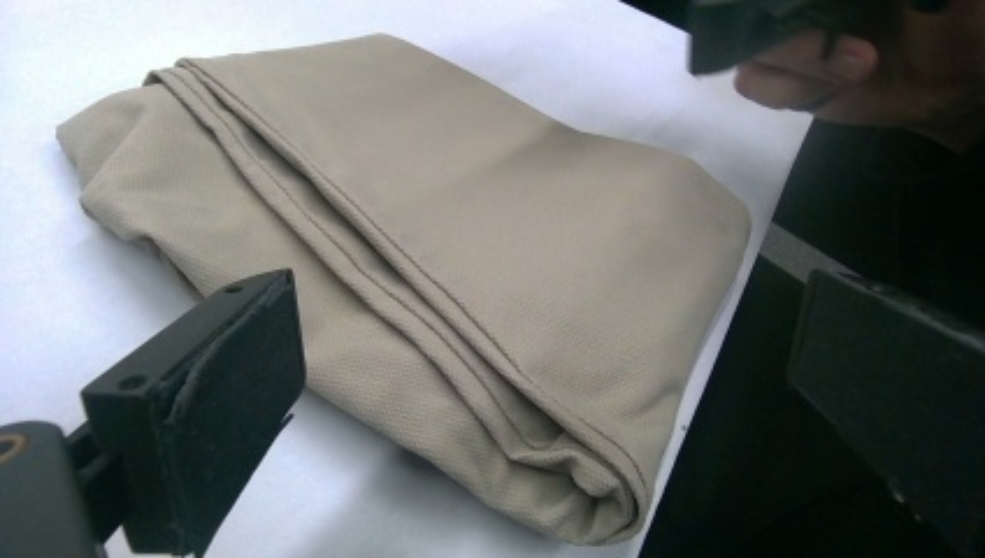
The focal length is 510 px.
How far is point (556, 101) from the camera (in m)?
0.312
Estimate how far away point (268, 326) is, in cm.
7.8
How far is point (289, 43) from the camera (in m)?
0.277
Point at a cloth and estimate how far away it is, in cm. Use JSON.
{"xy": [489, 233], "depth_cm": 18.8}
